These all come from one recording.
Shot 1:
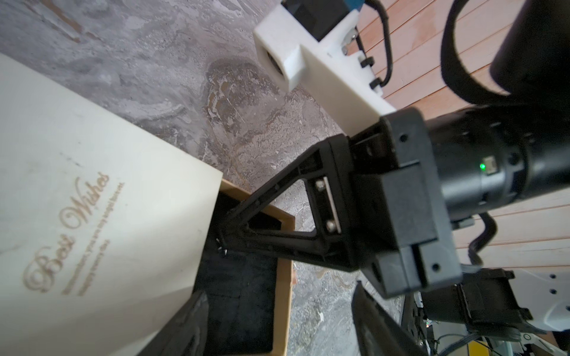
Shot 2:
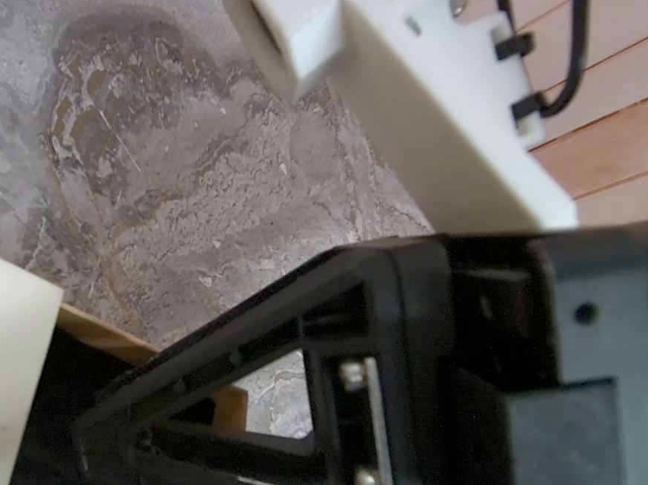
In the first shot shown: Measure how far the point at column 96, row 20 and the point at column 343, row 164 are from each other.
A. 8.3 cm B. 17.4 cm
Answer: B.
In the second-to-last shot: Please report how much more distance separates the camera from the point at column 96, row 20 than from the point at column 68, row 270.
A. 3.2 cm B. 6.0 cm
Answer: B.
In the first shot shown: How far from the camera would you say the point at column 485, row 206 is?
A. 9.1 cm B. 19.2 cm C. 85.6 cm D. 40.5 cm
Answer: A.
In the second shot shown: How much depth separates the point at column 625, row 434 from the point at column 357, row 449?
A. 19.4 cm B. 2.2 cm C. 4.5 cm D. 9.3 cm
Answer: B.
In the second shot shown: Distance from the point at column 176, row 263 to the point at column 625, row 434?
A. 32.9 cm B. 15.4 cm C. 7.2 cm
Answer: B.
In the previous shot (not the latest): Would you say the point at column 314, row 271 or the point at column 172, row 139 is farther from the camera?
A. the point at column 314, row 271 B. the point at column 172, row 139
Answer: A.
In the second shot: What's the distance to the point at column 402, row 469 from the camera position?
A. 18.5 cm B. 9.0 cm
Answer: B.
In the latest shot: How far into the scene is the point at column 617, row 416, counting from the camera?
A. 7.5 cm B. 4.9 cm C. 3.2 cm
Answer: A.
